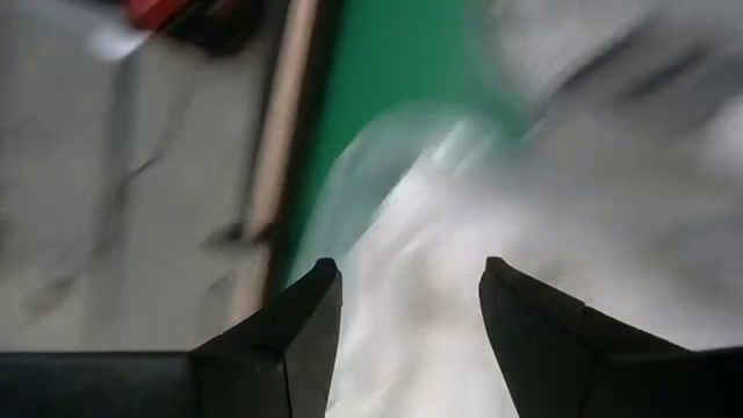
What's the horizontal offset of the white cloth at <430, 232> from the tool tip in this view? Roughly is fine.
right by 3 centimeters

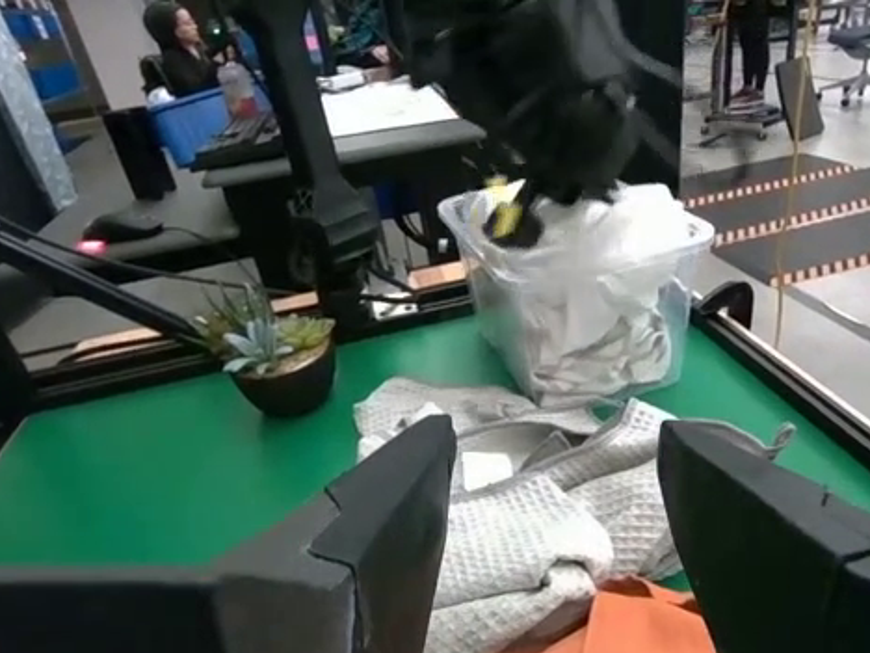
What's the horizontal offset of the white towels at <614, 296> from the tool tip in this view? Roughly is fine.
right by 8 centimeters

